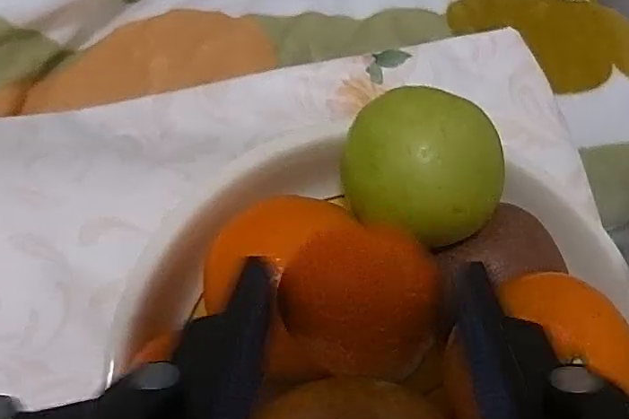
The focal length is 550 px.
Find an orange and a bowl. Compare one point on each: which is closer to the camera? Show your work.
Orange: at (273, 229), depth ~ 15.5 cm
Bowl: at (308, 172), depth ~ 19.5 cm
Comparison: 15.5 < 19.5
Answer: orange
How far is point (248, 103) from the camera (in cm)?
24.6
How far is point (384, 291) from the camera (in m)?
0.126
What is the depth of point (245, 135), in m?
0.234
